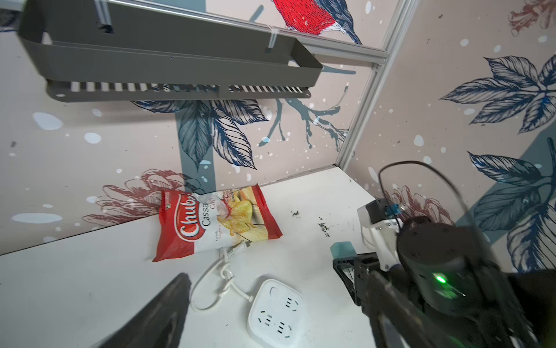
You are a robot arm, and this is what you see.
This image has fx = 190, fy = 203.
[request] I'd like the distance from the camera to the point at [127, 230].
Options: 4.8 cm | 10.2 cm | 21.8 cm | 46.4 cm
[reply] 46.4 cm
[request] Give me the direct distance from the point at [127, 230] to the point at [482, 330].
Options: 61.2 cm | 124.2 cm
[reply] 61.2 cm
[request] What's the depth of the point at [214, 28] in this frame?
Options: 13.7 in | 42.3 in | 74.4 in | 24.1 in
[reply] 13.7 in
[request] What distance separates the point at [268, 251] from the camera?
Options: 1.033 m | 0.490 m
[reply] 0.490 m
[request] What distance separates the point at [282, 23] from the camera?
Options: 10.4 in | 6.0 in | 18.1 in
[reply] 18.1 in
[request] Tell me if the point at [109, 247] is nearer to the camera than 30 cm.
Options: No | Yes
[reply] No
